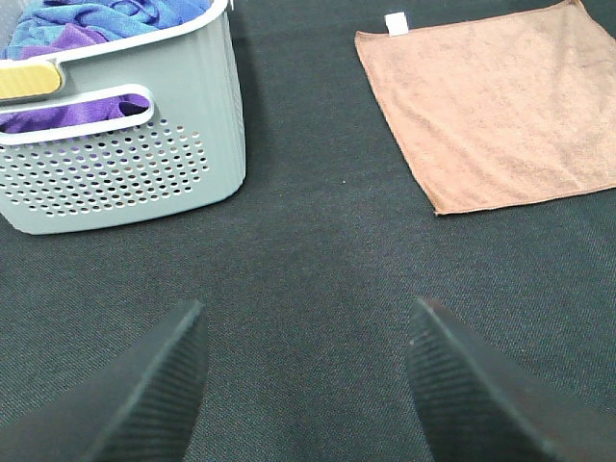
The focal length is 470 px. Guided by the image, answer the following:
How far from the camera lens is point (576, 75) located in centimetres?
57.5

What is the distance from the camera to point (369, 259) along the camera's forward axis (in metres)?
0.417

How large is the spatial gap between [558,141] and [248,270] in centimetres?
35.4

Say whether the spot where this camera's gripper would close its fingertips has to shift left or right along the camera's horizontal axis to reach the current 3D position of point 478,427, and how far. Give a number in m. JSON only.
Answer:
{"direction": "right", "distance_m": 0.029}

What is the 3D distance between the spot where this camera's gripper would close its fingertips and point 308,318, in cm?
26.9

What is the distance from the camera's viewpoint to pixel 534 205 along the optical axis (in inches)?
17.81

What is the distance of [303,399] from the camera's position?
342 mm

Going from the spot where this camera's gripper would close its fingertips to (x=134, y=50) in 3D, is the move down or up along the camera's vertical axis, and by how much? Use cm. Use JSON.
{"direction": "up", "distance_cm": 13.7}

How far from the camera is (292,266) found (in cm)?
41.6

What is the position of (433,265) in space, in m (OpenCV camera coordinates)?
(0.110, 0.048, 0.411)

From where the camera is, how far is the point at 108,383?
0.079 meters

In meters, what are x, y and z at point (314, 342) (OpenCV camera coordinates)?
(0.006, 0.103, 0.370)

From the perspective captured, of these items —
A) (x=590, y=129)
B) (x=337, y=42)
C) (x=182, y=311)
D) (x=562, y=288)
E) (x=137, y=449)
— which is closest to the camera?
(x=137, y=449)

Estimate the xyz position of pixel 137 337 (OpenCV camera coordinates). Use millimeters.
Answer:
(-134, 101, 378)

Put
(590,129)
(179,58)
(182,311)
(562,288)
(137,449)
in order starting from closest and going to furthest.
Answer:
(137,449), (182,311), (179,58), (562,288), (590,129)

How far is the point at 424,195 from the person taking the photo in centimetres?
46.4

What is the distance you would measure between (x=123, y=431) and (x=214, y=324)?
32.3cm

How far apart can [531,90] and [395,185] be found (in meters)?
0.226

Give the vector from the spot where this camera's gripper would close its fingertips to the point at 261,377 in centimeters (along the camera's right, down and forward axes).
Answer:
(-3.3, 9.3, 23.3)

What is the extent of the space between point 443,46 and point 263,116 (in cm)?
25.9

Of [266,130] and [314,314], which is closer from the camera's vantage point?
[314,314]

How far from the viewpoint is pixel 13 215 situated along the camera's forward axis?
411mm

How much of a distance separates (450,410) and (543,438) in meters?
0.031

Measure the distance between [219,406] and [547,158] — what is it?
1.298 ft

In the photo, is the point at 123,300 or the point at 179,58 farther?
the point at 123,300

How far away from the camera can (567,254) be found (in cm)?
41.5

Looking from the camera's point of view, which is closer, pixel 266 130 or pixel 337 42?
pixel 266 130
